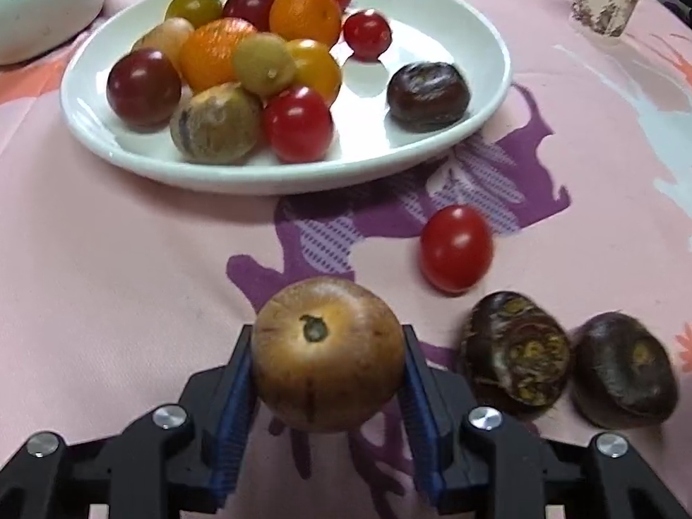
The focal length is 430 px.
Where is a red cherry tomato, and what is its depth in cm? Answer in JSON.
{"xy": [457, 248], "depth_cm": 14.4}
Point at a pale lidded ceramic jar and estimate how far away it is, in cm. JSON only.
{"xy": [33, 0], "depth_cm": 25.0}
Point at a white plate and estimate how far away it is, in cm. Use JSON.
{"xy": [467, 130], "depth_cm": 16.5}
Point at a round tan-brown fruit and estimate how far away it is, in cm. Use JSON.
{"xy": [330, 353], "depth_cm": 9.6}
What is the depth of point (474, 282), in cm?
14.8
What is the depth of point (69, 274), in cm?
15.7
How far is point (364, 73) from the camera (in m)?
0.243
